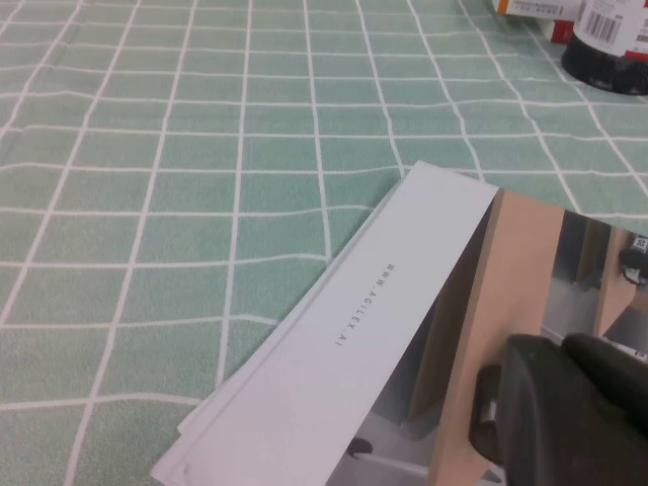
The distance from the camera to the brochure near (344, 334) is 0.267 m.
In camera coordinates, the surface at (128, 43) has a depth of 0.484 m.
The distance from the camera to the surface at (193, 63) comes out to 0.464 m.
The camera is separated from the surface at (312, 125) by 0.408 m.
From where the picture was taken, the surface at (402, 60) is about 0.488 m away.
